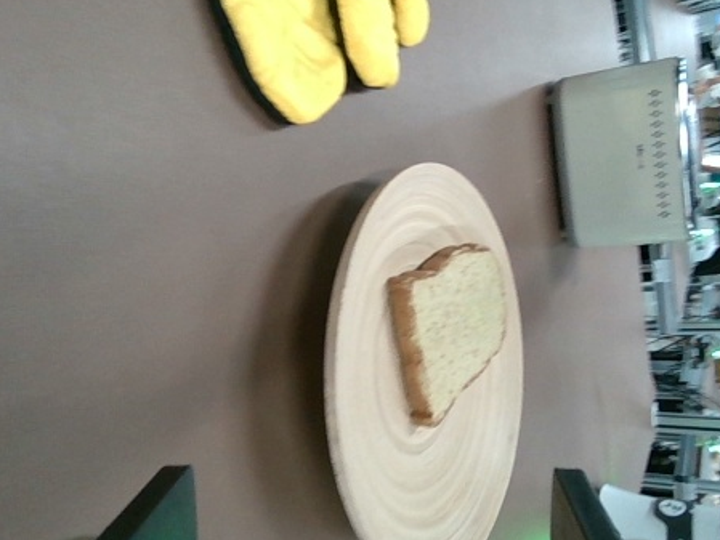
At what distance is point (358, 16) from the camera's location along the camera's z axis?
1.291 ft

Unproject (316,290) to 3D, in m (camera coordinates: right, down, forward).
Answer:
(-0.027, 0.013, 0.401)

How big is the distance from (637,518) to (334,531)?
2.362 feet

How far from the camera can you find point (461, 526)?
47.1 cm

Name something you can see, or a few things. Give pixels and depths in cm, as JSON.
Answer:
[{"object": "plate", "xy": [424, 507], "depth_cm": 44.7}]

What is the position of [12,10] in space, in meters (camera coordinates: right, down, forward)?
(-0.134, -0.100, 0.251)

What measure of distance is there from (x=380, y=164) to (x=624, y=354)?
38.09 inches

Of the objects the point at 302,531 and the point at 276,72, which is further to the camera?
the point at 302,531

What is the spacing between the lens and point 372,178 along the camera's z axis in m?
0.465

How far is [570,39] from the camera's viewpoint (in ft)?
3.273

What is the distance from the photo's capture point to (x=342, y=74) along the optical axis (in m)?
0.400

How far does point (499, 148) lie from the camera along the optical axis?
693mm

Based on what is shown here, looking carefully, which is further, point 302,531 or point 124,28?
point 302,531

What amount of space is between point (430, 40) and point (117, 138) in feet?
1.161

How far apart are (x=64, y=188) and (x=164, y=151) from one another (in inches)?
2.19

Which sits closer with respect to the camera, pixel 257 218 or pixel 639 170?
pixel 257 218

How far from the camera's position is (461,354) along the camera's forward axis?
48.8 centimetres

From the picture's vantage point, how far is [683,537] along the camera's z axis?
878 mm
